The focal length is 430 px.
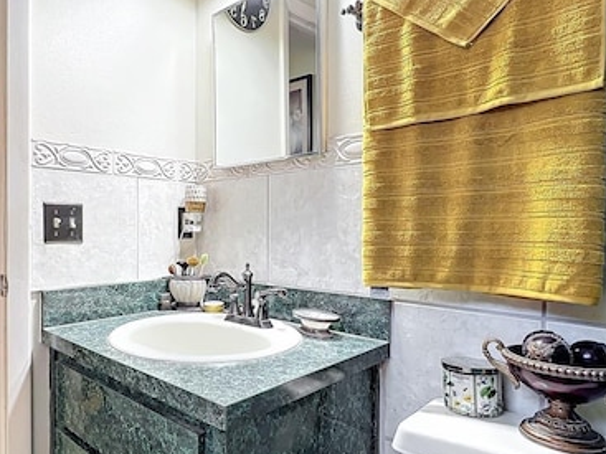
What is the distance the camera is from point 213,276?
136 centimetres

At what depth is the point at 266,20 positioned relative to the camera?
1334mm

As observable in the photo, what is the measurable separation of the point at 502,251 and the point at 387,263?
22 centimetres

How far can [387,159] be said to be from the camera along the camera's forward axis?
1.03 m

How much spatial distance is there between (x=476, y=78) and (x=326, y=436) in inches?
30.9

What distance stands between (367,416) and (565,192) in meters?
0.62

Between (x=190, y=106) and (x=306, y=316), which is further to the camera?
(x=190, y=106)

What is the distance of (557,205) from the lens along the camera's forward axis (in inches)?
33.7

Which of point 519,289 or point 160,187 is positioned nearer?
point 519,289

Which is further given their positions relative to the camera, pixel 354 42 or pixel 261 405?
pixel 354 42

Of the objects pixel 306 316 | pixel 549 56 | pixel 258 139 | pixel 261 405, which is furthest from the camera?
pixel 258 139

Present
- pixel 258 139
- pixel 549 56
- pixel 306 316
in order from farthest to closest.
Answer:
1. pixel 258 139
2. pixel 306 316
3. pixel 549 56

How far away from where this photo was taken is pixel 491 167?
3.06 feet

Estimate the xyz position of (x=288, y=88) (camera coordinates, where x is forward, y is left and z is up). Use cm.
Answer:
(128, 6, 40)

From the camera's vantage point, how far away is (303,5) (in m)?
1.25

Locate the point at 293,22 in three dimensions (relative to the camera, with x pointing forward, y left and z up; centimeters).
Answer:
(128, 4, 59)

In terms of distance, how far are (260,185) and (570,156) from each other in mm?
763

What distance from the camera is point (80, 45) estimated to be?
113 centimetres

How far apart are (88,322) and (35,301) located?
16 cm

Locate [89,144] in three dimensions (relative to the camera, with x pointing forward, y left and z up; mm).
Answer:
(1150, 622, 241)

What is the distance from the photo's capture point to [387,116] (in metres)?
1.03

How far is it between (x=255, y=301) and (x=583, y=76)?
835 millimetres

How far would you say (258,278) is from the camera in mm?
1325
